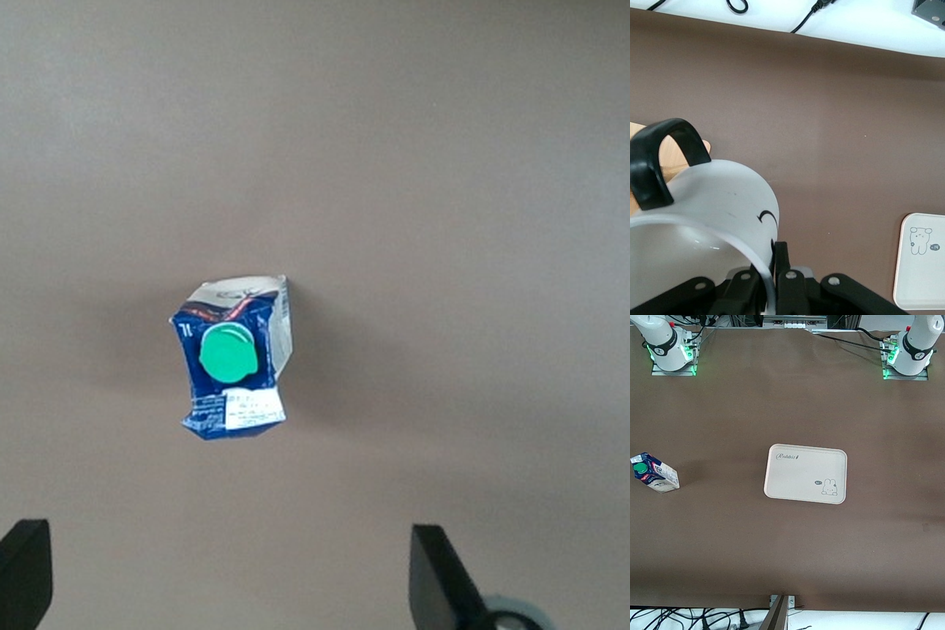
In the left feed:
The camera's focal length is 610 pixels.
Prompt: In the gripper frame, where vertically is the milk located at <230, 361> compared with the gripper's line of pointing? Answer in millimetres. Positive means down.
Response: -12

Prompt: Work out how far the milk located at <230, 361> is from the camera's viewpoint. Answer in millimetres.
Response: 348

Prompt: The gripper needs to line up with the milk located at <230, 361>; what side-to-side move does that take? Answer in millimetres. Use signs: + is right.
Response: -14

